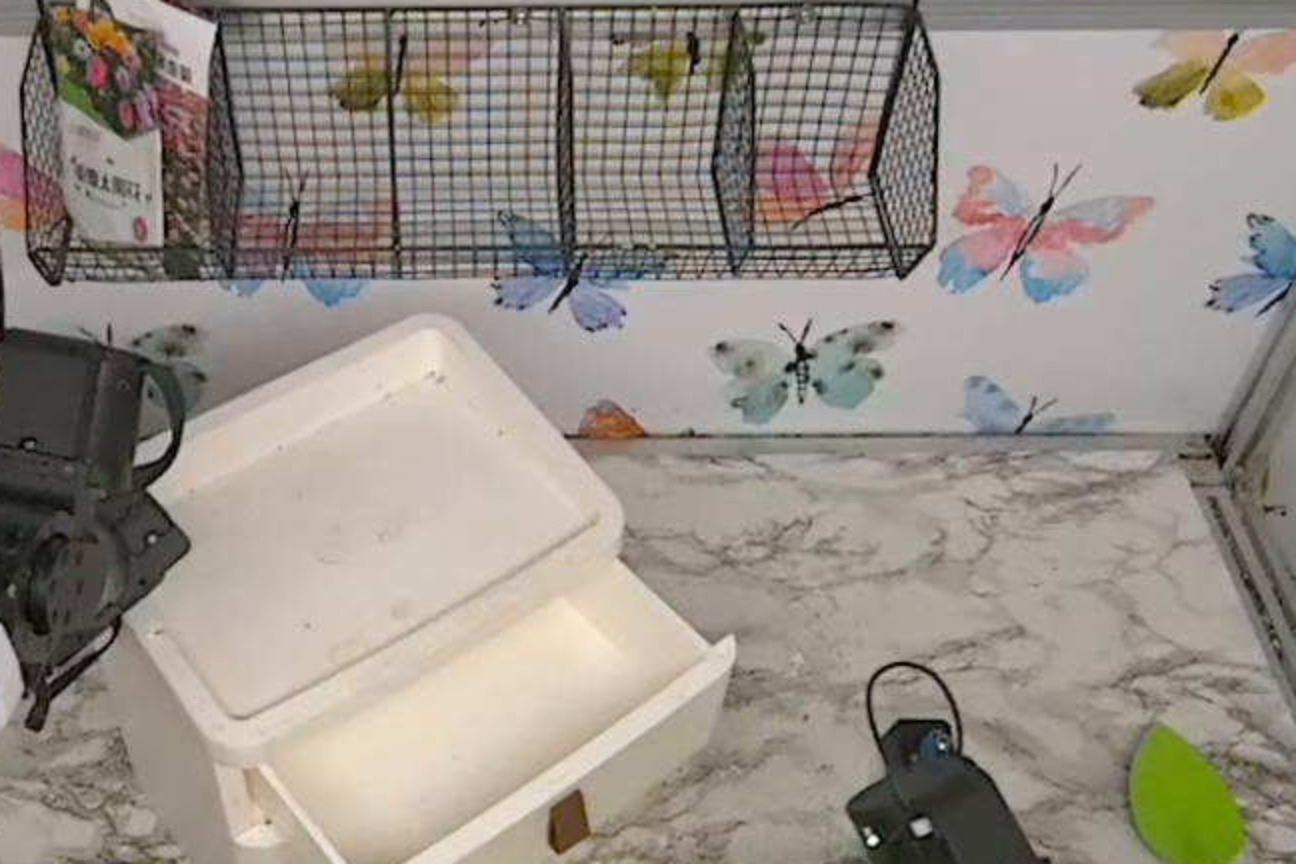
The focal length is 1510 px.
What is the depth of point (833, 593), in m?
1.142
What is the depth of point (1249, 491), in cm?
126.8
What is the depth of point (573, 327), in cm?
118.8
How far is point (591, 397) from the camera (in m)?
1.240
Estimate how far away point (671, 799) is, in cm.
102.5
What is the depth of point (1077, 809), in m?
1.022
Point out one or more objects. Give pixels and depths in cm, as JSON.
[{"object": "white drawer cabinet", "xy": [397, 625], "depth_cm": 81.2}]
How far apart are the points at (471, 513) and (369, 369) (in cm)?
11.4
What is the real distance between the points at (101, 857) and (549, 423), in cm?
41.4
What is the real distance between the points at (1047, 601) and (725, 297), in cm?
33.5
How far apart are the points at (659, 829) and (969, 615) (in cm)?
31.2
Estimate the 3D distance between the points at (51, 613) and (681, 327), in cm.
73.8
